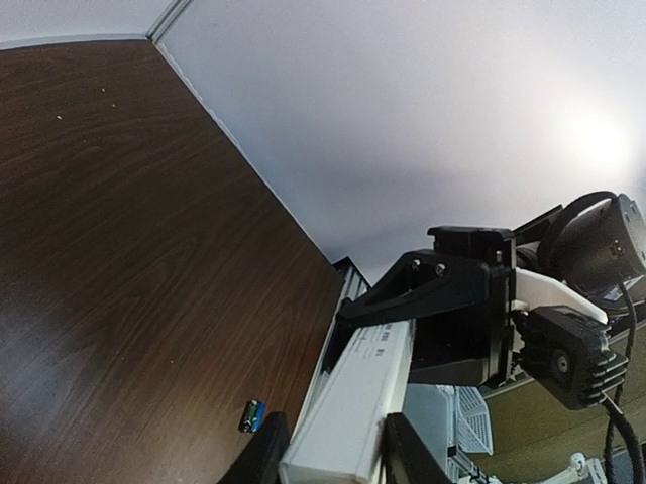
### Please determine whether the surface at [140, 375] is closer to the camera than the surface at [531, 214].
Yes.

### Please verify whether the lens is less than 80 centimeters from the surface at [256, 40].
Yes.

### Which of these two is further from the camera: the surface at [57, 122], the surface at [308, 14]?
surface at [308, 14]

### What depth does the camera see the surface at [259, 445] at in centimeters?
7.2

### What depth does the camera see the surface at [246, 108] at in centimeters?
66.2

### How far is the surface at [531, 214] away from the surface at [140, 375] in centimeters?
75.3

